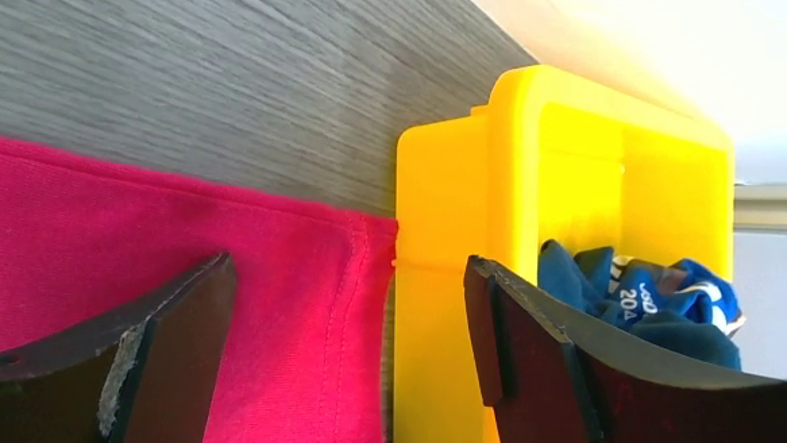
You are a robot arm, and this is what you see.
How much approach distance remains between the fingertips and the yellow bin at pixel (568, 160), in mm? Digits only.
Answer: 112
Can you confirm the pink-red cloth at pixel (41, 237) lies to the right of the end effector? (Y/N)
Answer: N
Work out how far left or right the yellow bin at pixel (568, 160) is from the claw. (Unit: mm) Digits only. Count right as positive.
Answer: +112
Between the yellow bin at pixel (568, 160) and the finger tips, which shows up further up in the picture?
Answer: the yellow bin at pixel (568, 160)
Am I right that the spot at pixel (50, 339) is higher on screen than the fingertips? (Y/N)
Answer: N
